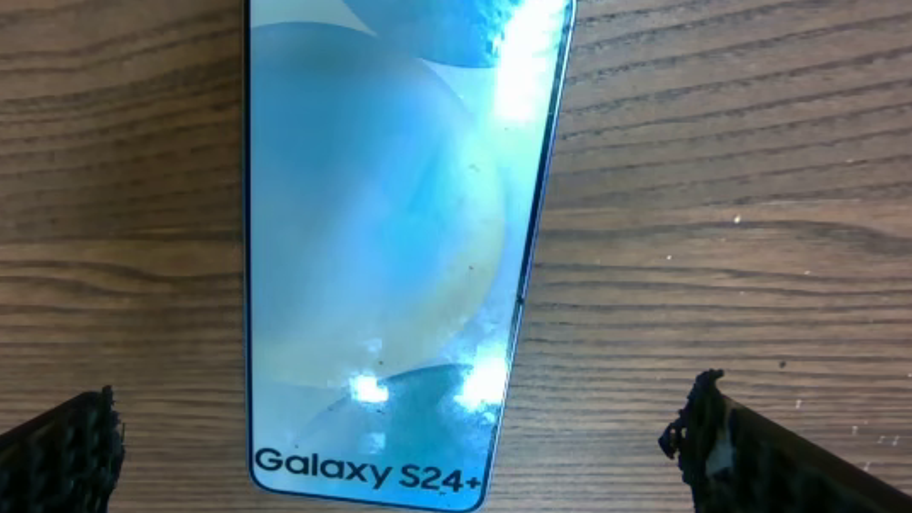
Which way and how far, horizontally and vertically, to line the fingers up with the phone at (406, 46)?
6 mm to the right / 54 mm up
How far ahead of your fingertips is the phone, counting only the way the gripper faces?
Approximately 64 mm
